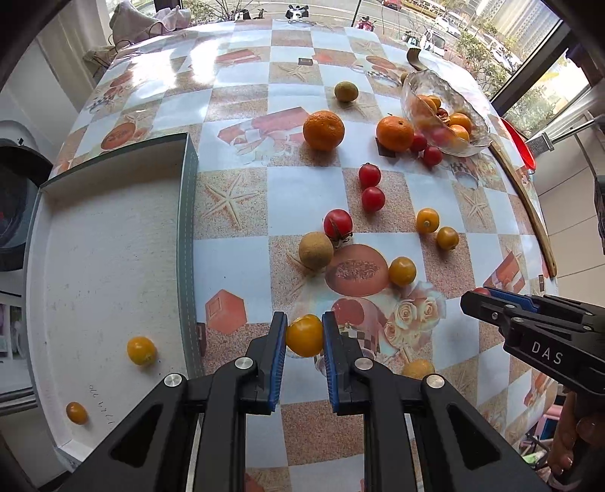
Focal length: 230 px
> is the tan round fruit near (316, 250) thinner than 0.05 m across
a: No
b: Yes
b: Yes
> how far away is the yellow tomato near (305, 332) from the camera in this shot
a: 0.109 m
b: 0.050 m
a: 0.109 m
